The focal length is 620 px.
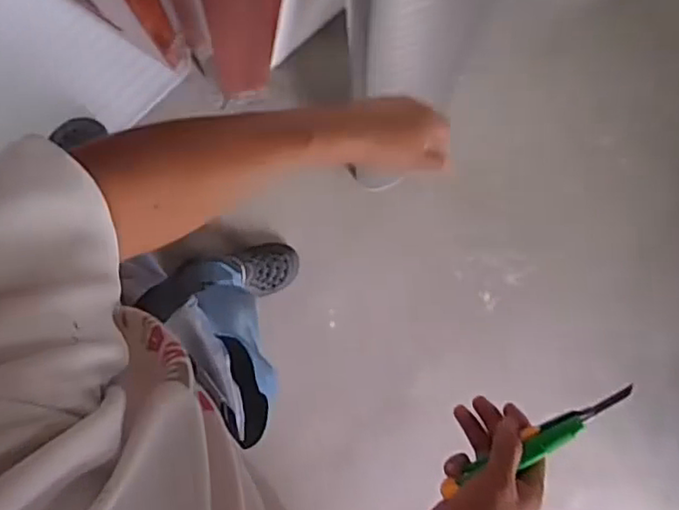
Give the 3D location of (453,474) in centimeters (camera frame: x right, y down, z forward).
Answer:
(10.2, 20.0, 58.6)

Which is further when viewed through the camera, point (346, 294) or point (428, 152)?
point (346, 294)

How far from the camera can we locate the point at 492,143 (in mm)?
1606

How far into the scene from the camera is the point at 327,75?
1477 millimetres

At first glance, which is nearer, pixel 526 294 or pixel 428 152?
pixel 428 152

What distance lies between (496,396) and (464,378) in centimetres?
9.2

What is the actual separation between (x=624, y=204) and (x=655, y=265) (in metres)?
0.18

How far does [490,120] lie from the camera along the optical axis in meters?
1.60

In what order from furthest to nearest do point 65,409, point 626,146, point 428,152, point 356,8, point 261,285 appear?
point 626,146, point 261,285, point 356,8, point 428,152, point 65,409

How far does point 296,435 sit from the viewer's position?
167.9 cm

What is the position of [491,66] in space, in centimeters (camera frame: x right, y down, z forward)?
(37.1, -46.5, 157.1)

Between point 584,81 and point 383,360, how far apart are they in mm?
856

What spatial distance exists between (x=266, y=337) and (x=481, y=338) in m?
0.56

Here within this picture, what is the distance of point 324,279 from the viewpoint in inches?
67.50

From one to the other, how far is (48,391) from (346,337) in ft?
5.06

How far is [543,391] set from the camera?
1.60m

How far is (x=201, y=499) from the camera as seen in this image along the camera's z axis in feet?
0.69

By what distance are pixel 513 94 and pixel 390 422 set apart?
905mm

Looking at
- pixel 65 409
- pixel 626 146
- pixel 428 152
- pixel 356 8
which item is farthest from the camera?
pixel 626 146

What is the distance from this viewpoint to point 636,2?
1363 mm

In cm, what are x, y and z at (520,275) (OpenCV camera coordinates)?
(43.5, 4.8, 157.1)

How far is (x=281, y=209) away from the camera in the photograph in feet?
5.59

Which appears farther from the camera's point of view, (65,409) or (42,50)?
(42,50)
